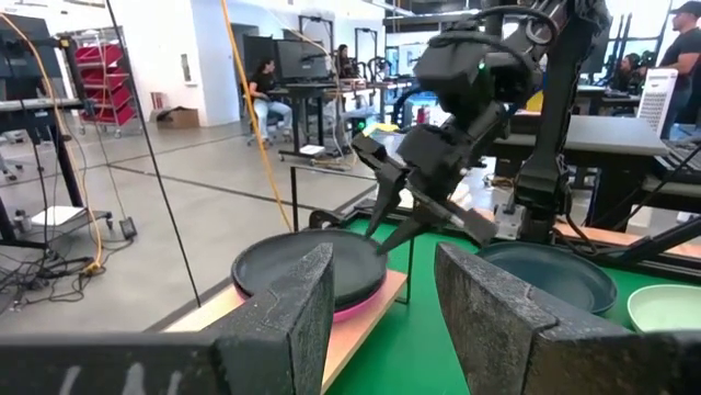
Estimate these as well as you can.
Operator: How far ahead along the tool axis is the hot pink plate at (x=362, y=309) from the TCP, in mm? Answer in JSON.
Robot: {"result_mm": 252}
